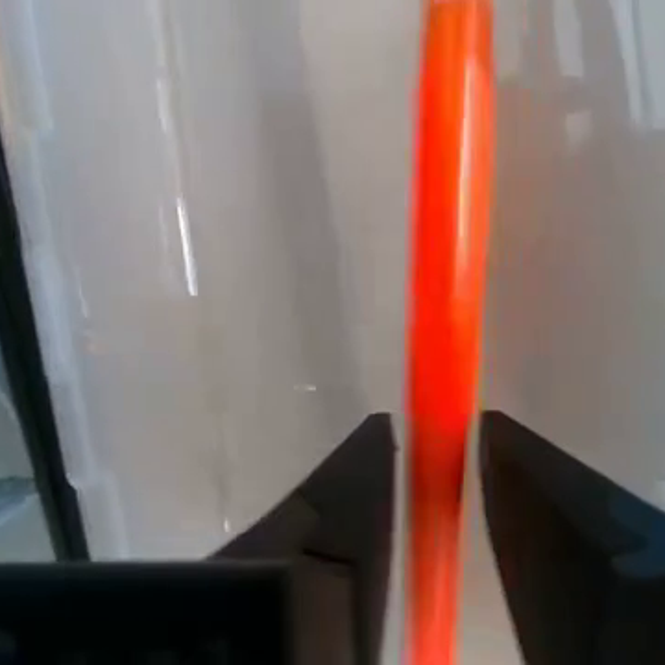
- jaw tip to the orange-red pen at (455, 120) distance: 0.054 m
